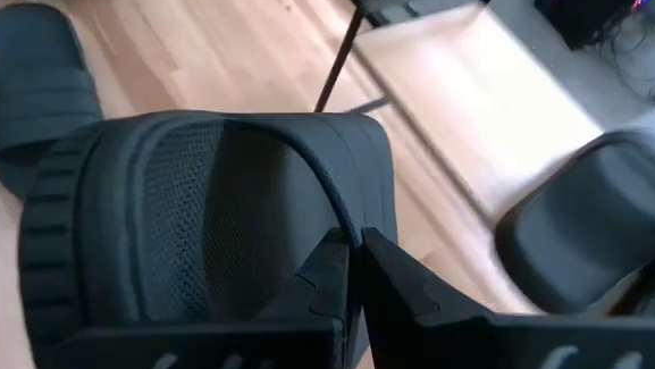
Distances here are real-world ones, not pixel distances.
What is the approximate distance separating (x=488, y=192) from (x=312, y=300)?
0.267m

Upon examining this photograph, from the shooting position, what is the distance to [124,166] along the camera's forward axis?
0.270 ft

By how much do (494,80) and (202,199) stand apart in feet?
1.135

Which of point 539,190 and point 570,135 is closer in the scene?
point 539,190

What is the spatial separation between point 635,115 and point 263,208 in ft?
9.650

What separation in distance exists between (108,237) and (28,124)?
321 mm

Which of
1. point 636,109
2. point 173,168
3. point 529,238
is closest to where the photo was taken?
point 173,168

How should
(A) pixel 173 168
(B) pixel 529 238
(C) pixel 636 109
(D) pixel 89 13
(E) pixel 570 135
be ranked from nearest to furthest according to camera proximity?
(A) pixel 173 168, (B) pixel 529 238, (E) pixel 570 135, (D) pixel 89 13, (C) pixel 636 109

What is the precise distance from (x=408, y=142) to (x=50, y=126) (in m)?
0.394

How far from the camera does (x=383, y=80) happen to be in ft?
1.050

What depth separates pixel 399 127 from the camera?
19.85 inches

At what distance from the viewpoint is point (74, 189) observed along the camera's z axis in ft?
0.247

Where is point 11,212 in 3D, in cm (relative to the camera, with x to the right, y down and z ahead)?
(-28.2, 2.5, 32.2)

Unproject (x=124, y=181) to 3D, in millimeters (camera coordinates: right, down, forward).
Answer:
(-45, -1, 81)

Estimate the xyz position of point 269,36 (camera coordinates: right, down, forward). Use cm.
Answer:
(-8.0, -20.5, 51.0)

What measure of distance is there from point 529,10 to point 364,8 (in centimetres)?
273.3

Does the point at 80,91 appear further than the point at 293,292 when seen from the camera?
Yes

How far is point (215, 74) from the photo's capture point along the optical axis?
1.493 ft

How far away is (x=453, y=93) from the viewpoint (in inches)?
13.32

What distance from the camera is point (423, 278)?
74 mm

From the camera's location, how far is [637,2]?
2.147m

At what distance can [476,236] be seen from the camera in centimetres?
46.3

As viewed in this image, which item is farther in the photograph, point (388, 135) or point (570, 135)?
point (388, 135)
